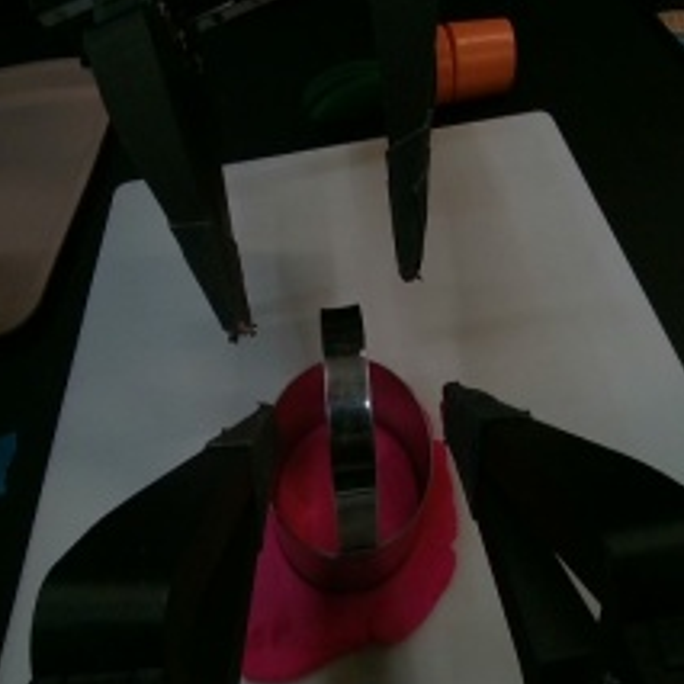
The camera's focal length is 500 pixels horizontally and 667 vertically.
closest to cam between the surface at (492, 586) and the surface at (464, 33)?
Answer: That's the surface at (492, 586).
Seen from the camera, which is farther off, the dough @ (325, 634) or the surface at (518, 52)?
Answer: The surface at (518, 52) sits farther back.
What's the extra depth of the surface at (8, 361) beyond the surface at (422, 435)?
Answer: About 66 mm.
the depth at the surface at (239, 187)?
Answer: 279 mm.
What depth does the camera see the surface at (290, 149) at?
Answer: Roughly 294 mm.
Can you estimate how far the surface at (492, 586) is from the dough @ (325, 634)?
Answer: Roughly 55 mm.
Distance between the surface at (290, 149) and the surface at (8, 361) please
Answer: Straight line: 166 mm.
